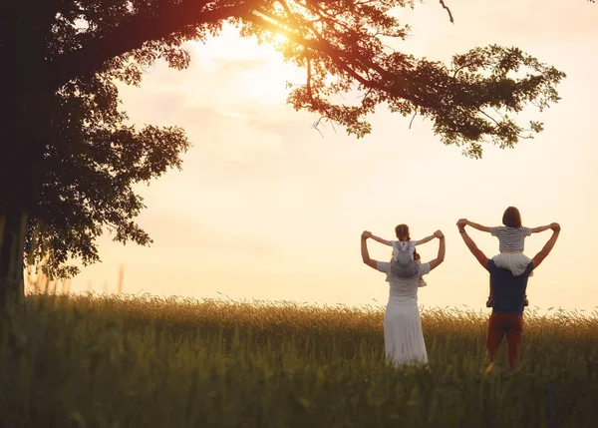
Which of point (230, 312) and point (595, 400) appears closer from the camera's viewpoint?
point (595, 400)

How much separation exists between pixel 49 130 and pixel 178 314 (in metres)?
6.75

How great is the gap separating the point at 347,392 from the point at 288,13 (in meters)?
11.6

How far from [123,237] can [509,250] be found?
441 inches

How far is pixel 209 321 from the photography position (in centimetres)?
1892

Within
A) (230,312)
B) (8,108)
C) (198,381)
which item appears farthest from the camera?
(230,312)

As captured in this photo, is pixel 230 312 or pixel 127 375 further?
pixel 230 312

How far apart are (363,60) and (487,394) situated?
10.6 metres

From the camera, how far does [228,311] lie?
20.5m

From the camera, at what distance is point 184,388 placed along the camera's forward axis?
587 centimetres

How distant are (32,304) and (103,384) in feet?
7.62

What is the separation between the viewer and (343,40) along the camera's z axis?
16547 mm

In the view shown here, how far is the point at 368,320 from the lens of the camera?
19.1 meters

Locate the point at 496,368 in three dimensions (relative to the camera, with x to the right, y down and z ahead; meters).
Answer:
(1.90, 1.48, 7.21)

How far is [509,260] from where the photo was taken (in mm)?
10211

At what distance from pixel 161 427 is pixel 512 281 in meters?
6.30

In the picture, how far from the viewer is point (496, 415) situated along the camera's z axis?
20.8ft

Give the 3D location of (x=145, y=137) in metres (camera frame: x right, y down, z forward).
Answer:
(-3.78, -1.88, 18.44)

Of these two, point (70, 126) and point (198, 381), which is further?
point (70, 126)

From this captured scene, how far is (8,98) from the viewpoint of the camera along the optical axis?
51.4ft

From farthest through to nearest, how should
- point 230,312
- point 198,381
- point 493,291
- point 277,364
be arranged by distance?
point 230,312 → point 493,291 → point 277,364 → point 198,381

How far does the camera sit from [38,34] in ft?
53.9

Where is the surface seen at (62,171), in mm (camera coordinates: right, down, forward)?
(-5236, -948, 16609)
